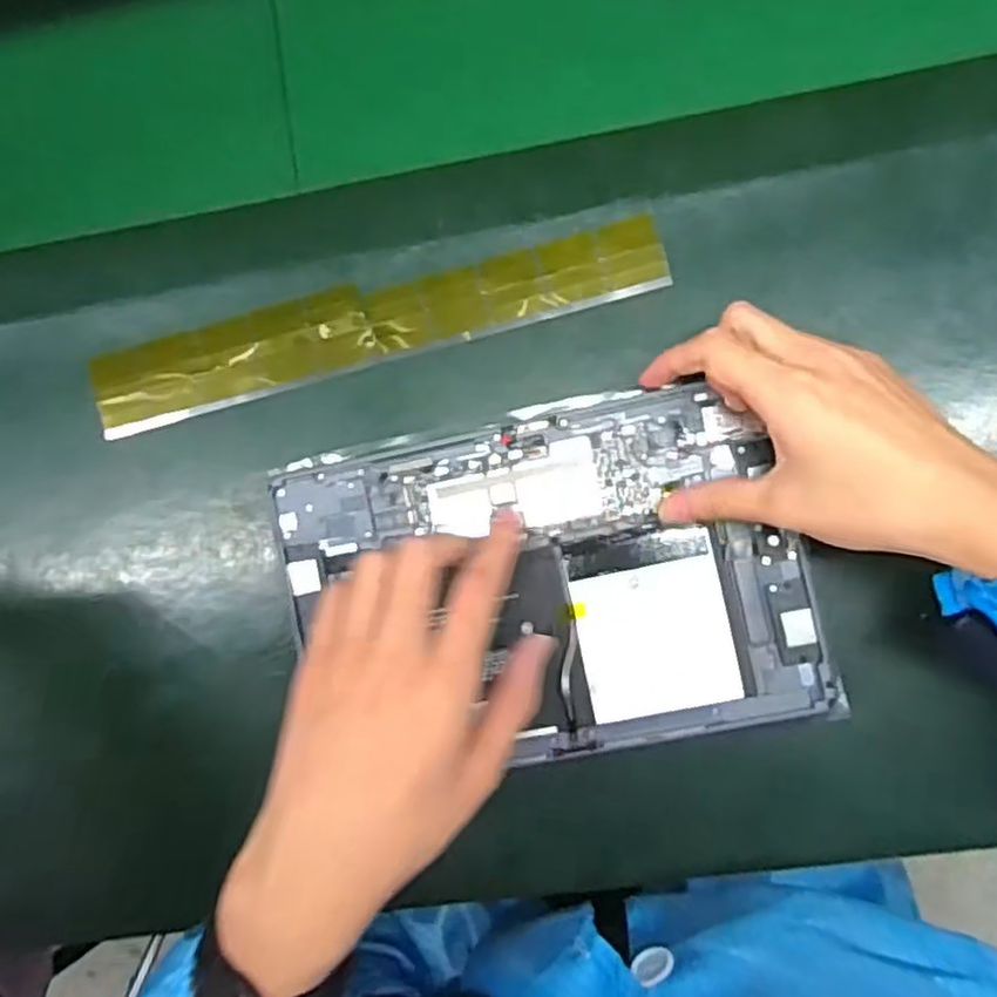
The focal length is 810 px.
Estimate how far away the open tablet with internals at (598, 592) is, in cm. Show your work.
Endpoints: (293, 621), (802, 541)
Actual size ≈ 25.8 cm
Apparent size = √((802 - 293)² + (621 - 541)²) = 515 px
Depth = focal length · actual size / apparent size = 810 · 25.8 / 515 = 40.6 cm
